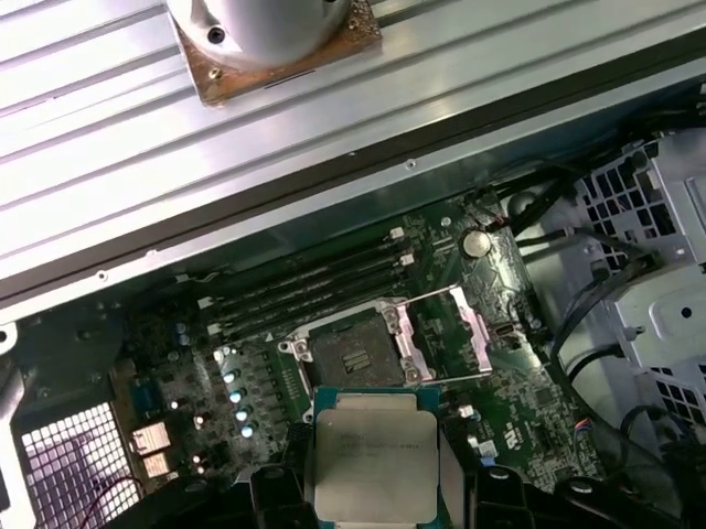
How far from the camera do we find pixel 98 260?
0.595 ft

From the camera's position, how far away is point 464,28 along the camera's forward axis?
36.2cm

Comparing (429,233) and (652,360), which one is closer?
(652,360)

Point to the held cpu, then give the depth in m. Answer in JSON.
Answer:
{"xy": [375, 452], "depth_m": 0.150}

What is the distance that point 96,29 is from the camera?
36.4 cm

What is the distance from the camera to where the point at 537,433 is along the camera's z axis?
31.9 cm

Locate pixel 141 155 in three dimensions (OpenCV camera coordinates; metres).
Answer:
(-0.173, -0.094, 0.359)

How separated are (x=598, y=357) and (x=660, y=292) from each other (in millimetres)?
96

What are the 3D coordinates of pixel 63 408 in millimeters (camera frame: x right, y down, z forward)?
(-164, 80, 247)

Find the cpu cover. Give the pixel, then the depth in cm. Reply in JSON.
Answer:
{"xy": [475, 330], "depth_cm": 32.2}

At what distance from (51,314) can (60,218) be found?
0.175 m

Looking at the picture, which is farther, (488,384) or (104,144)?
(104,144)

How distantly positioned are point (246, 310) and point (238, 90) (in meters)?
0.179

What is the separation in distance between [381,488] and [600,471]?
0.252 metres

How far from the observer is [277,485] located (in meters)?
0.105

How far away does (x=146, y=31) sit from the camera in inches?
14.34

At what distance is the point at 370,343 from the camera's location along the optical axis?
0.323 meters

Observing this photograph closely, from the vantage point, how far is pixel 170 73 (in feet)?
1.188

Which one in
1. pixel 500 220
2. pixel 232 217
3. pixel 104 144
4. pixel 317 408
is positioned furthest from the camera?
pixel 104 144
